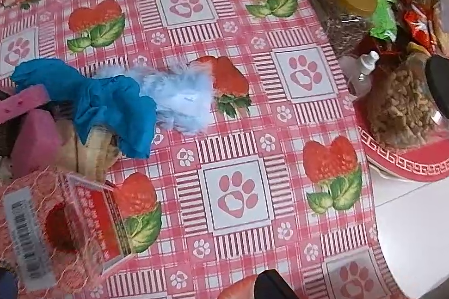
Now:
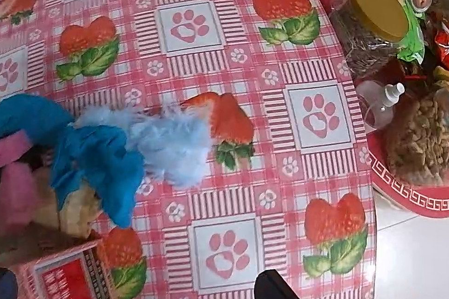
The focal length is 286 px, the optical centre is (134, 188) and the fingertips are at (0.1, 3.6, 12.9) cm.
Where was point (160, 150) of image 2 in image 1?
[170, 96]
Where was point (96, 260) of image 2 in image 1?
[114, 203]
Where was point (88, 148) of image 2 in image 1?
[108, 92]
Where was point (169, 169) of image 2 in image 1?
[178, 116]
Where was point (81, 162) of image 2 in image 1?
[103, 101]
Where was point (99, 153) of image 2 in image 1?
[117, 97]
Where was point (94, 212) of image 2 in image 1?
[110, 159]
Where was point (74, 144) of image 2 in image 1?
[96, 86]
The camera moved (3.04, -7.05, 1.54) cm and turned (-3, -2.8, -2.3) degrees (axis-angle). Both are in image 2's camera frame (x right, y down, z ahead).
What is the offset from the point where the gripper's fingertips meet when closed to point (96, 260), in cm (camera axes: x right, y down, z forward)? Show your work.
Same point in image 1: (114, 203)
Lens distortion: small
Corrected for the turn = (114, 203) rotated by (3, 2.8, 2.3) degrees = (128, 187)
Parallax in y = 187 − 260 = -73 px
Pixels from centre = 187 − 188 = -1 px
Depth = (focal length × move down − pixels from centre × move ahead) ÷ parallax = (286 × (-7.05) − (-1) × 1.54) ÷ (-73) = (-2016.3 − (-1.54)) ÷ (-73) = -2014.76 ÷ (-73) = 27.6 cm
Right of the camera ≈ -3.7 cm
Down from the camera ≈ 7.2 cm
From the fingertips = (right, down, depth) − fingertips = (-3.7, 7.2, 27.6) − (0.1, 3.6, 12.9) = (-3.8, 3.6, 14.7) cm
Would the fingertips close on that exact spot? no
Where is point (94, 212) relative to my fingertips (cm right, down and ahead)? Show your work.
Same point in image 1: (110, 159)
Lens distortion: small
Corrected for the turn = (110, 159) rotated by (3, 2.8, 2.3) degrees = (125, 143)
Parallax in y = 143 − 212 = -69 px
Pixels from centre = 143 − 188 = -45 px
Depth = (focal length × move down − pixels from centre × move ahead) ÷ parallax = (286 × (-7.05) − (-45) × 1.54) ÷ (-69) = (-2016.3 − (-69.3)) ÷ (-69) = -1947 ÷ (-69) = 28.2 cm
Right of the camera = (x − centre x) × depth ÷ focal length = (94 − 134) × 28.2 ÷ 286 = -3.9 cm
Down from the camera = (y − centre y) × depth ÷ focal length = (212 − 188) × 28.2 ÷ 286 = 2.4 cm
From the fingertips = (right, down, depth) − fingertips = (-3.9, 2.4, 28.2) − (0.1, 3.6, 12.9) = (-4.0, -1.2, 15.3) cm
Would the fingertips close on that exact spot? no
